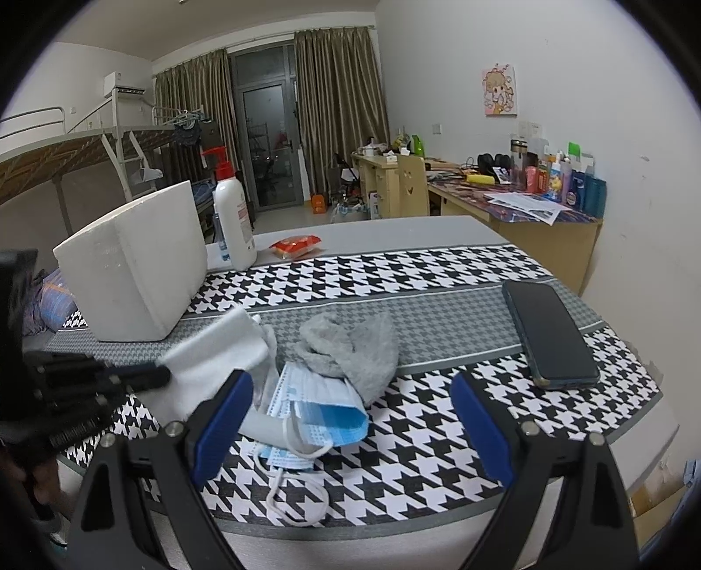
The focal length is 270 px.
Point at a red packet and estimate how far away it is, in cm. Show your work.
Location: (295, 246)
Endpoints: (274, 253), (320, 240)
Size in the image = √((320 − 274)² + (253 − 240)²) = 48 px
Actual size ≈ 7.8 cm
Distance = focal length × actual size / size in the image = 270 × 7.8 / 48 = 43.9 cm
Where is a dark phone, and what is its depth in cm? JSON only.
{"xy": [548, 333], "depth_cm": 20.8}
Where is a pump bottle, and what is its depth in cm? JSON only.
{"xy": [235, 224], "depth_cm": 36.2}
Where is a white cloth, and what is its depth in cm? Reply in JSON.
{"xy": [215, 355], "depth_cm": 18.1}
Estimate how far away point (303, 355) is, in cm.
18.1
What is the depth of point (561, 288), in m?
0.289
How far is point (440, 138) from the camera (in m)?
1.821
